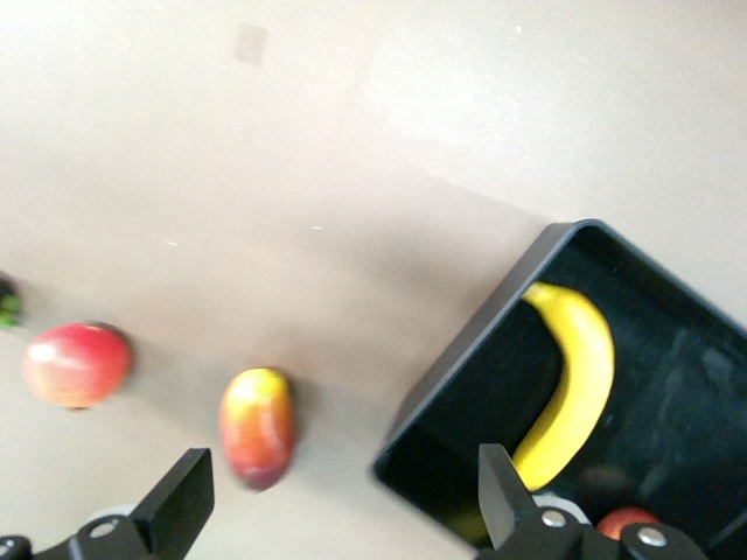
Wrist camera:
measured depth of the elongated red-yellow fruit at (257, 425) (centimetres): 41.1
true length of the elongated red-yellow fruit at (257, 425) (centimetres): 11.5
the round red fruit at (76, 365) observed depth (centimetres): 41.4
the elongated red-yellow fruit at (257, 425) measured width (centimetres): 7.0
